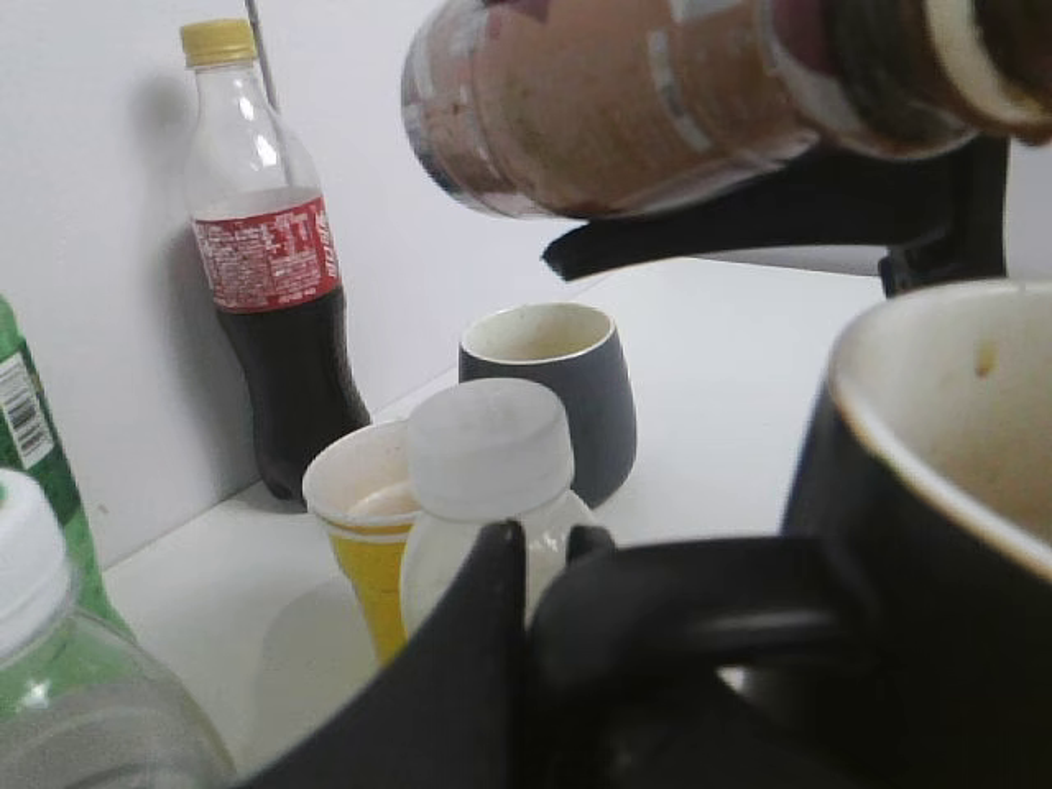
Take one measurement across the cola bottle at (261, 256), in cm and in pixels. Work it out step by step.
Actual size ≈ 6.0 cm
Edges: (205, 271), (332, 239)
Apparent size = sqrt((332 - 205)^2 + (271 - 239)^2) = 131 px
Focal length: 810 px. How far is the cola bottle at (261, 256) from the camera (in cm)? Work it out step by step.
Distance from the camera = focal length * actual size / apparent size = 810 * 6.0 / 131 = 37.1 cm
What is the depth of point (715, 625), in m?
0.071
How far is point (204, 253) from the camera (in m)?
0.373
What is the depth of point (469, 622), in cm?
8.8
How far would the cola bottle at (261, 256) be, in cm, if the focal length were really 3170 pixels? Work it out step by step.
Distance from the camera = focal length * actual size / apparent size = 3170 * 6.0 / 131 = 145.2 cm
